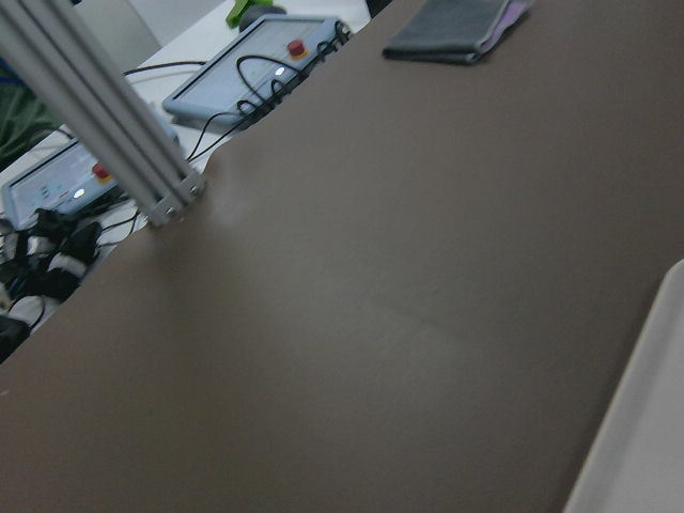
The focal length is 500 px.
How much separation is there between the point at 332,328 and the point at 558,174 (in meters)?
0.191

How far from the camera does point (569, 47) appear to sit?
427mm

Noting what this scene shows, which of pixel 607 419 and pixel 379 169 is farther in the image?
pixel 379 169

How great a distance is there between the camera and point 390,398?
0.964 ft

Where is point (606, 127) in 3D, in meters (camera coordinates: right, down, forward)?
(0.190, -0.095, 0.358)

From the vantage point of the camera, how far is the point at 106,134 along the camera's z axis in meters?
0.422

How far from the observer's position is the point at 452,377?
28.8 cm

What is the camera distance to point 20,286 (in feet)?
1.832

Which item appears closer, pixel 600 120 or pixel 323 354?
pixel 323 354

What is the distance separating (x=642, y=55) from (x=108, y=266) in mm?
499

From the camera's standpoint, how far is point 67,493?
34.0 cm

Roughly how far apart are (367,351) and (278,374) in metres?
0.063

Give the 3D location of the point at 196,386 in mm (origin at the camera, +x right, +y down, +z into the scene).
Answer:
(-104, 90, 353)

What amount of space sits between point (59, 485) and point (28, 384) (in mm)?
113

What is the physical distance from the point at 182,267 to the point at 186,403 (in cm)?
13.3

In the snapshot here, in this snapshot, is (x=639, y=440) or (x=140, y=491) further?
(x=140, y=491)

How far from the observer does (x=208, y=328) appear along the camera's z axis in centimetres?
38.1

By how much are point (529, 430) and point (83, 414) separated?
0.318 m

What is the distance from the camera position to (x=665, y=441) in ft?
0.757

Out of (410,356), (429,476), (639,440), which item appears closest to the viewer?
(639,440)

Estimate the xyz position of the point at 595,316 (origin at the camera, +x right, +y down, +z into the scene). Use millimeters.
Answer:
(142, 32, 279)

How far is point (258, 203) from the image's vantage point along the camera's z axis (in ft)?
1.481

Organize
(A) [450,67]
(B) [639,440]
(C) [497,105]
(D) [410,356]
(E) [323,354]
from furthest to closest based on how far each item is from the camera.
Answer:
1. (A) [450,67]
2. (C) [497,105]
3. (E) [323,354]
4. (D) [410,356]
5. (B) [639,440]
